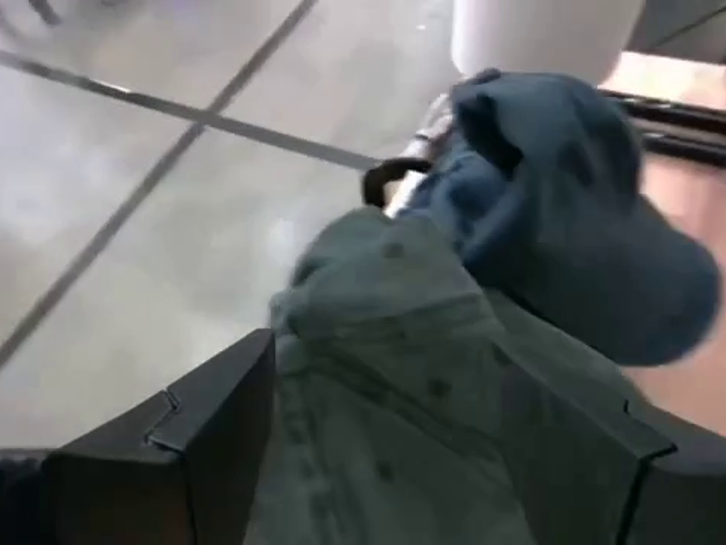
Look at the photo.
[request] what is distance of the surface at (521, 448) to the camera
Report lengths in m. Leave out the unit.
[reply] 0.09
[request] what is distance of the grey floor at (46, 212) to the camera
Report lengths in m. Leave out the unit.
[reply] 1.94
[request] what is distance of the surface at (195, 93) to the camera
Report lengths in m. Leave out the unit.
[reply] 2.37
